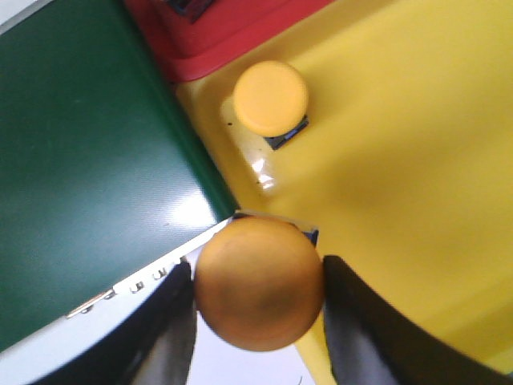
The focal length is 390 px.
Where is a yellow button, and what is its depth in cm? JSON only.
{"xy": [271, 91], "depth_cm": 19.9}
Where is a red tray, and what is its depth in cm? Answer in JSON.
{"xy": [189, 51], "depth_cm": 27.0}
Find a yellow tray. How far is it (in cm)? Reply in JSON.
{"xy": [399, 164], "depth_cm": 26.8}
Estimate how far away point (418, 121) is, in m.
0.267
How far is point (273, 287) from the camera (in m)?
0.101
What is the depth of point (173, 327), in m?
0.086
